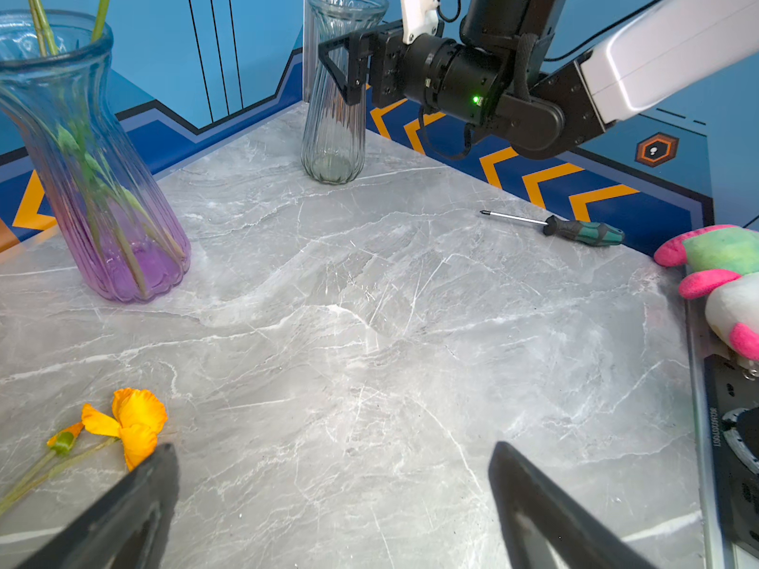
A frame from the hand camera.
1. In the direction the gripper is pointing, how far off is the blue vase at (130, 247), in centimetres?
23 cm or so.
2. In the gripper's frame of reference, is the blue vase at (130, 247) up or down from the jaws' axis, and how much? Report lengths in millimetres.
It's 25 mm down in the gripper's frame.
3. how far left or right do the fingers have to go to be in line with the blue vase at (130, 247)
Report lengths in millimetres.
Approximately 195 mm left.
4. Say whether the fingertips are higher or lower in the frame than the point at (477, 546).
The fingertips are higher in the frame.
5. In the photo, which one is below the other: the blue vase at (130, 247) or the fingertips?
In the photo, the fingertips are below the blue vase at (130, 247).
